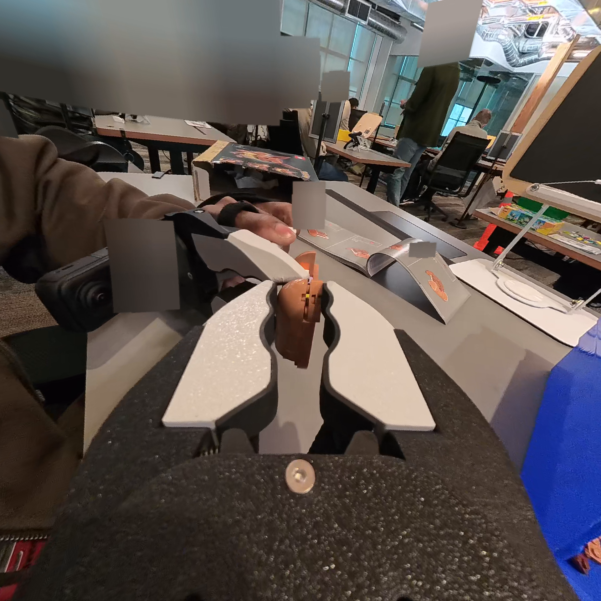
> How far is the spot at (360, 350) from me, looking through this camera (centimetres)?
9 centimetres.
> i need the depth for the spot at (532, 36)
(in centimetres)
456 centimetres.
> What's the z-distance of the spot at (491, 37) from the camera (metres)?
4.85 metres.
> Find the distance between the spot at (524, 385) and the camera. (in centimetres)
29 centimetres.
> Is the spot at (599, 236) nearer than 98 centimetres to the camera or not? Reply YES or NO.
NO.
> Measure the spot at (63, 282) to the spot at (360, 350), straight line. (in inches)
7 inches.
